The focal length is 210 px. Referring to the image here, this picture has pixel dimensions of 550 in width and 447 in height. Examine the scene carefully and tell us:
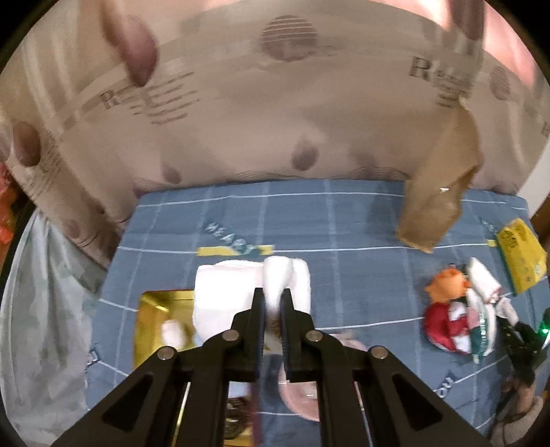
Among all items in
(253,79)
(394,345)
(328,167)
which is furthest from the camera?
(328,167)

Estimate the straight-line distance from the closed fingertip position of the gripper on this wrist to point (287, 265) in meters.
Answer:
0.019

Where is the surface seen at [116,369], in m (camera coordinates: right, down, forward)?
(-0.280, 0.240, 0.247)

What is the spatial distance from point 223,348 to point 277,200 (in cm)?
35.8

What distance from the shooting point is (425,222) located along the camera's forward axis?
0.263 m

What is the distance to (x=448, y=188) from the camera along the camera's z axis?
20.0 cm

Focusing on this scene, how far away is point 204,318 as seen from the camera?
12.6 cm

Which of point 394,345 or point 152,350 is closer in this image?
point 394,345

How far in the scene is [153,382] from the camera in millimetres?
45

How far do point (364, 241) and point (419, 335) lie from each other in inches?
7.25

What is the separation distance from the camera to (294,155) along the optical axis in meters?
0.387

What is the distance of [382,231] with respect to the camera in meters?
0.339

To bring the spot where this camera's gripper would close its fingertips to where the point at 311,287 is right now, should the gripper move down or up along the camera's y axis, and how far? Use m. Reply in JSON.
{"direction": "down", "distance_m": 0.041}

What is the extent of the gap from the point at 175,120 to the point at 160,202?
0.698 ft

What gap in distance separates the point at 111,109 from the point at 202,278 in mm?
405

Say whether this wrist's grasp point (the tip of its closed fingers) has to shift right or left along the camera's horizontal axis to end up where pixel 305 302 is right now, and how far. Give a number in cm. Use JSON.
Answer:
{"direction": "right", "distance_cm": 2.1}

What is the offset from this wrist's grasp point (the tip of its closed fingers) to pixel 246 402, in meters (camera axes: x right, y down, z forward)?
(-0.029, 0.164, 0.065)

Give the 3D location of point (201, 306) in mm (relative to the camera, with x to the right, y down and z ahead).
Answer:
(-46, 46, 127)

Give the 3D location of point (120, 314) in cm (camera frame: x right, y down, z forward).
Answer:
(-28.6, 14.8, 30.5)

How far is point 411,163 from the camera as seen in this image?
1.174ft

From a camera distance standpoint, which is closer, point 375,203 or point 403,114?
point 403,114

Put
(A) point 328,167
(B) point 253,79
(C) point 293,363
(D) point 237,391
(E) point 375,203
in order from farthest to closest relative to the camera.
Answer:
(A) point 328,167, (E) point 375,203, (B) point 253,79, (D) point 237,391, (C) point 293,363

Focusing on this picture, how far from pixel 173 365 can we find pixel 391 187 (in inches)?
18.42

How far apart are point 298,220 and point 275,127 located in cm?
17.2

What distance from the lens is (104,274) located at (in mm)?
659

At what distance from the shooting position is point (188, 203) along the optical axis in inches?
17.18

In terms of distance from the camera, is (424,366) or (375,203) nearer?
(424,366)
